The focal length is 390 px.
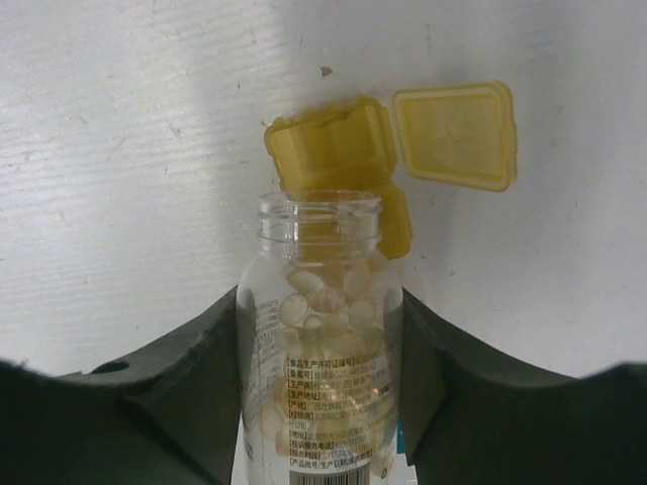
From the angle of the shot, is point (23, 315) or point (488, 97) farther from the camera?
point (23, 315)

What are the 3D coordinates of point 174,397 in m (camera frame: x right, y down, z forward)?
(-0.027, 0.027, 0.069)

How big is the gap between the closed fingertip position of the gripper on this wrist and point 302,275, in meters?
0.045

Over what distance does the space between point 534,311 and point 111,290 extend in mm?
200

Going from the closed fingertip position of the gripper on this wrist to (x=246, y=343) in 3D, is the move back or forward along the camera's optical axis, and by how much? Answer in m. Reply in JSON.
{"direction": "back", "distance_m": 0.035}

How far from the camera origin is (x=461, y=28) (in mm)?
132

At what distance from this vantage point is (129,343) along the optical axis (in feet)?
0.650

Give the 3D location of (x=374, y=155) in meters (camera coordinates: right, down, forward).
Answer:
(0.017, -0.030, 0.132)

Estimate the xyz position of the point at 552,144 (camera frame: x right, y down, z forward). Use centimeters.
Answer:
(8.7, -3.9, 15.0)

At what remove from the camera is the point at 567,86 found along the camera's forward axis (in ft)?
0.459

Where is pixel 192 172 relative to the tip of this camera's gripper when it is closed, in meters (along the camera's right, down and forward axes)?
(-0.052, -0.047, 0.008)

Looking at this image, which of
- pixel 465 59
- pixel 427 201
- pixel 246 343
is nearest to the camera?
pixel 246 343

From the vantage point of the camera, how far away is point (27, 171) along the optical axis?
0.518 feet

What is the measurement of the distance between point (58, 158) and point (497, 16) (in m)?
0.171

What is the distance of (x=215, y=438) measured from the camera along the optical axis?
9.6 cm

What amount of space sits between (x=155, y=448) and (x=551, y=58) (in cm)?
16.2

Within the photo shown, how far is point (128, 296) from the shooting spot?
0.607ft

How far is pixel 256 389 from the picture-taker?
11.0 cm

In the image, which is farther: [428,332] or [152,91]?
[152,91]

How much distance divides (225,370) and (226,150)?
0.282ft

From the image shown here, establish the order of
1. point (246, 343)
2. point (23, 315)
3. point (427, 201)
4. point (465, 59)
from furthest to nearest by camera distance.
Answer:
point (23, 315), point (427, 201), point (465, 59), point (246, 343)

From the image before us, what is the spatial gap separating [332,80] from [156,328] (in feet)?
0.468

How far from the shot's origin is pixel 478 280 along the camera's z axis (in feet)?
0.583

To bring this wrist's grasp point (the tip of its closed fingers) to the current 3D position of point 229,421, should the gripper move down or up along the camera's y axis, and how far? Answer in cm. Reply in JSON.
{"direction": "down", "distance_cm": 3.2}

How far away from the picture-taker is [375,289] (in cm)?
10.9

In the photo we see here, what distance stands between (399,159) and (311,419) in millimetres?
99

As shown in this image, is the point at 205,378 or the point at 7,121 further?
the point at 7,121
